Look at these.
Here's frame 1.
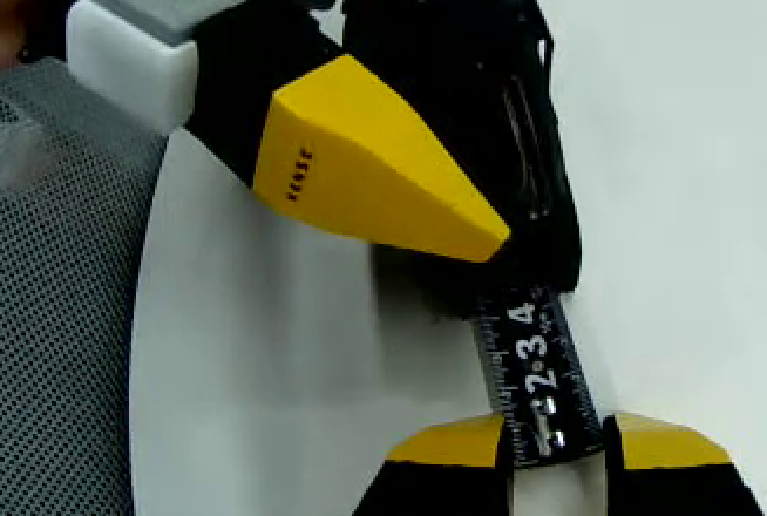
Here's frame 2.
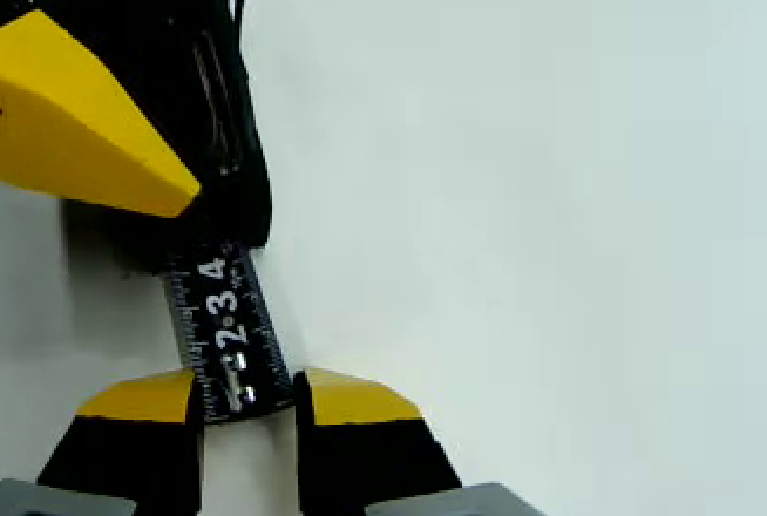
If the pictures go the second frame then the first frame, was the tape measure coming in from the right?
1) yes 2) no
2
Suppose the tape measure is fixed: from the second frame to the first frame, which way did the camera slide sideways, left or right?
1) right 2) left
2
